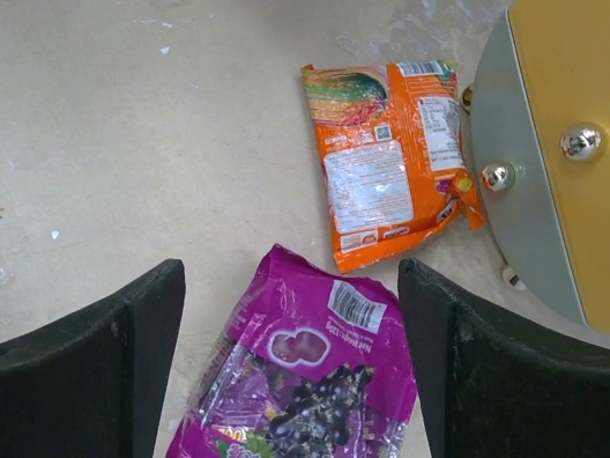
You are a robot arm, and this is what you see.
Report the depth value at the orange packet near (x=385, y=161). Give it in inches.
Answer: about 13.5 inches
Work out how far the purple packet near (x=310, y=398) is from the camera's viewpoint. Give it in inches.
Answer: about 11.1 inches
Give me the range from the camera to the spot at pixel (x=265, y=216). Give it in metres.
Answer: about 0.352 metres
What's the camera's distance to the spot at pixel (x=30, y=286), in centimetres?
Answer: about 31.4 centimetres
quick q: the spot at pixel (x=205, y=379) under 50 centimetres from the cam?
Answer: yes
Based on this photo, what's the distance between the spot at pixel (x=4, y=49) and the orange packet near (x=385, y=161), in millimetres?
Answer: about 301 millimetres
